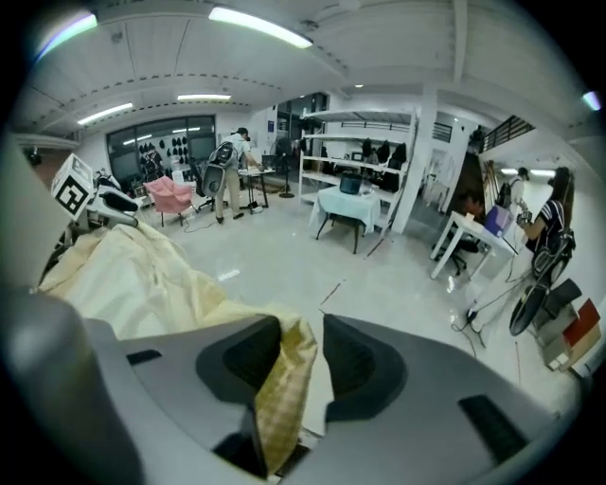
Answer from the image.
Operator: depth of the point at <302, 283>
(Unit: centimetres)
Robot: 128.3 centimetres
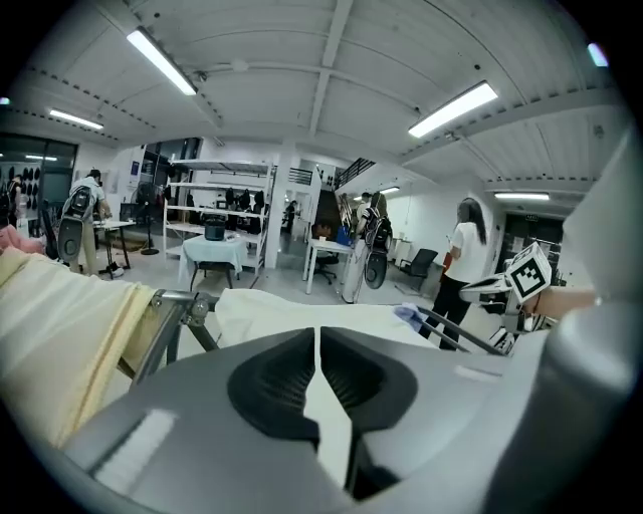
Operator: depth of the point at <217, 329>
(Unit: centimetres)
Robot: 113.8 centimetres
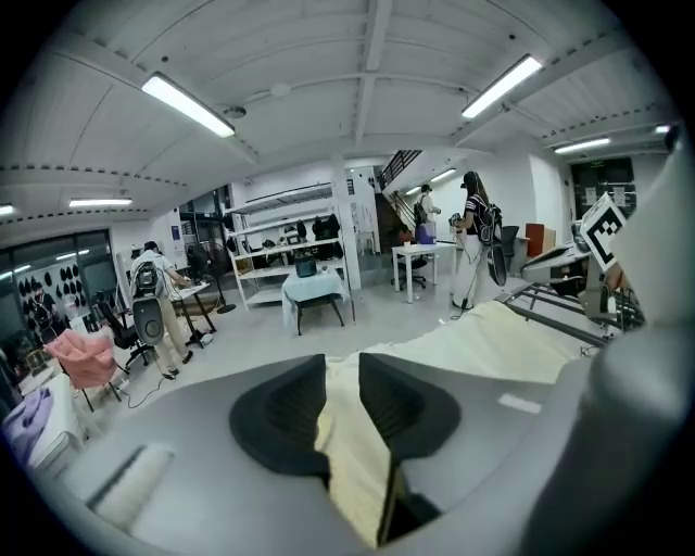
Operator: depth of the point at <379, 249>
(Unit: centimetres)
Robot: 502.1 centimetres
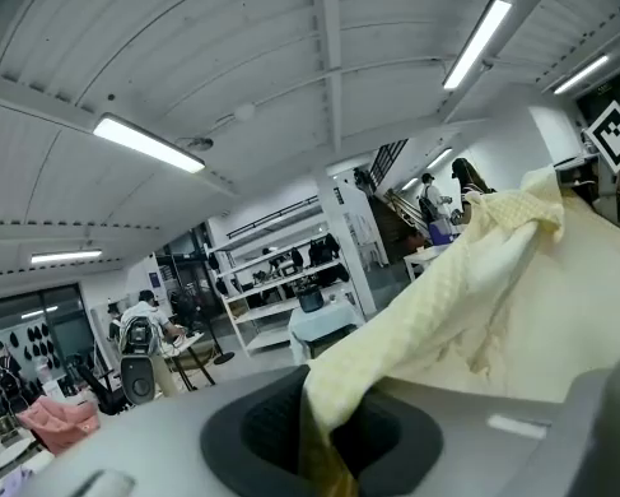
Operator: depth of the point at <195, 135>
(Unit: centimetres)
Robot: 183.0 centimetres
